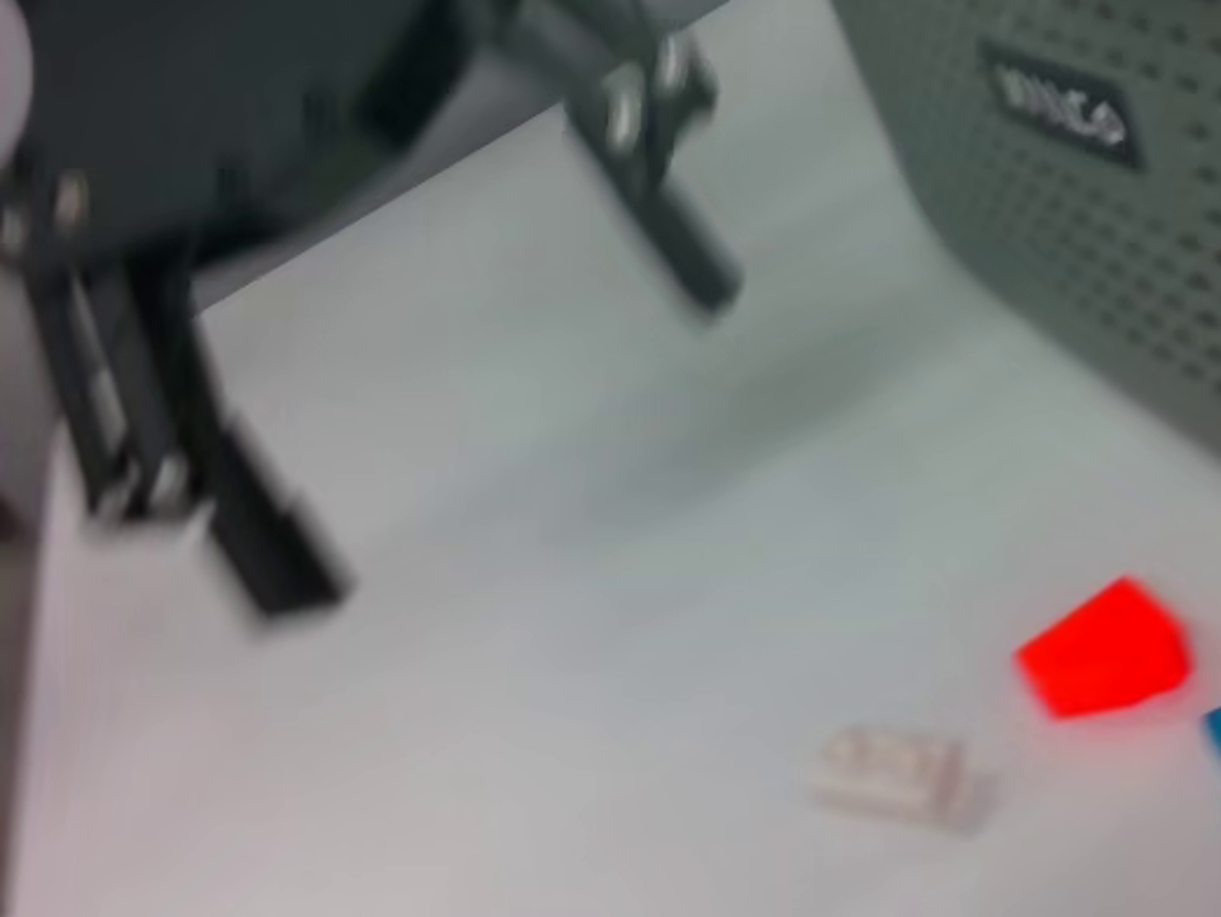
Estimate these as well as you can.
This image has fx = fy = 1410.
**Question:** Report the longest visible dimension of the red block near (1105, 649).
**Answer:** 34 mm

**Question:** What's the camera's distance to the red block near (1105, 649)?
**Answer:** 303 mm

